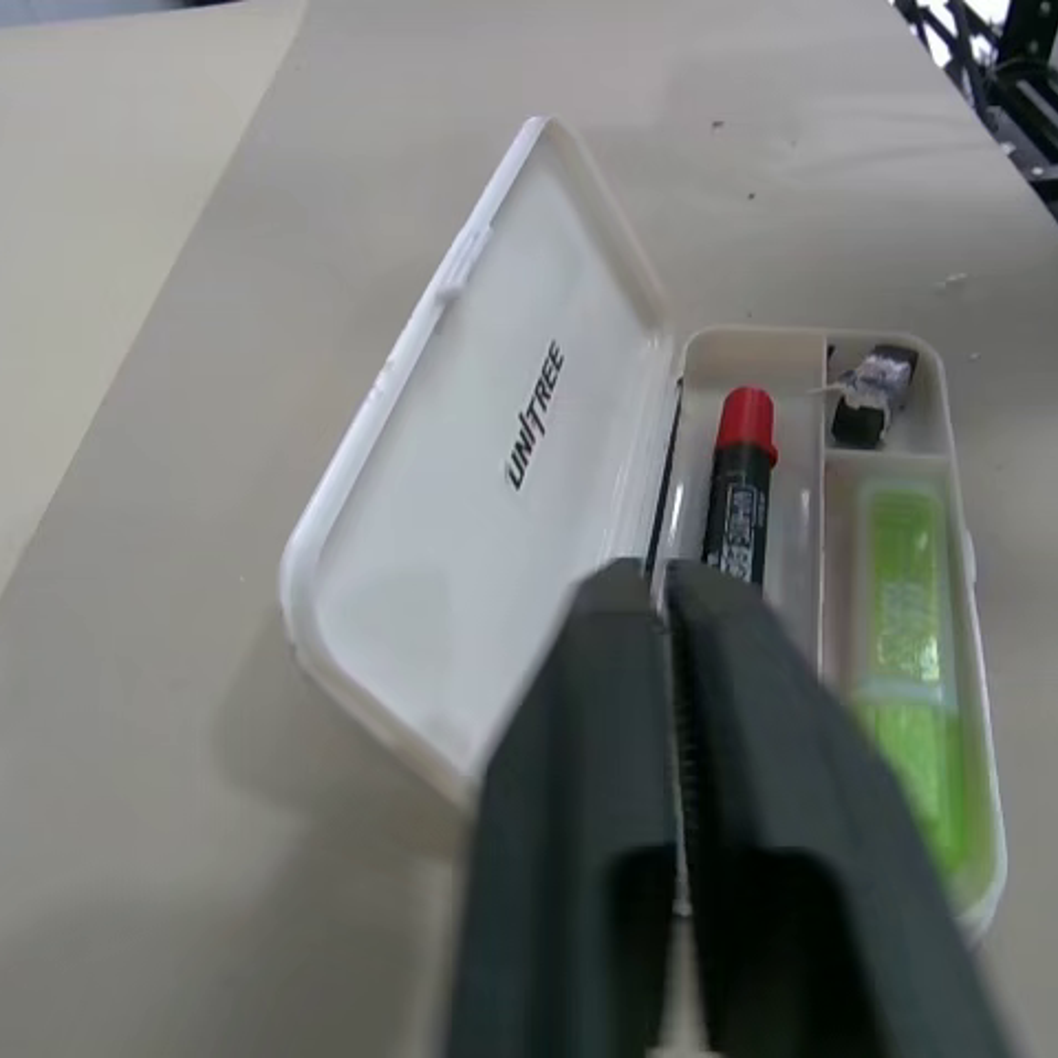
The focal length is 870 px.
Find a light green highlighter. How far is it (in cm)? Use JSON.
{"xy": [904, 673], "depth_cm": 21.8}
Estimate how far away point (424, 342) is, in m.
0.167
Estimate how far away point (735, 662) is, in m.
0.073
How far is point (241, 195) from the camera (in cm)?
44.3
